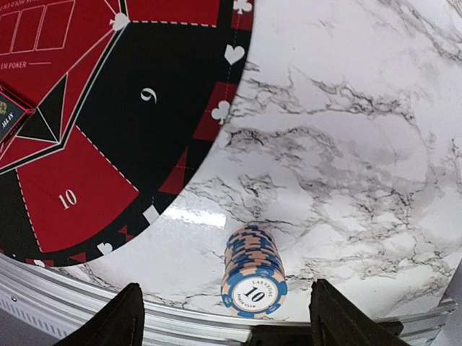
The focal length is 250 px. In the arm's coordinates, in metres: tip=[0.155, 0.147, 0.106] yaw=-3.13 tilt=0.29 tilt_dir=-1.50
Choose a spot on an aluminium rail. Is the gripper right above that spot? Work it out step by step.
Aluminium rail: pixel (72, 303)
Spot straight below the gripper: (228, 218)
Gap right in the image ≈ -0.172 m
Gap up in the image ≈ -0.109 m
Image right, in the arm's axes = (cos(yaw), sin(yaw)) = (cos(-3.13), sin(-3.13)) = (-1.000, -0.012)
Image up, in the arm's axes = (-sin(yaw), cos(yaw)) = (0.012, -1.000)
Move = gap right × image right + gap up × image up = -0.172 × (-1.000, -0.012) + (-0.109) × (0.012, -1.000) = (0.171, 0.111) m
New position = tip + move = (0.155, 0.147) + (0.171, 0.111) = (0.326, 0.258) m
Distance to move = √(0.171² + 0.111²) = 0.204 m
Lined up (within 0.02 m)? 0.204 ≥ 0.02, so no
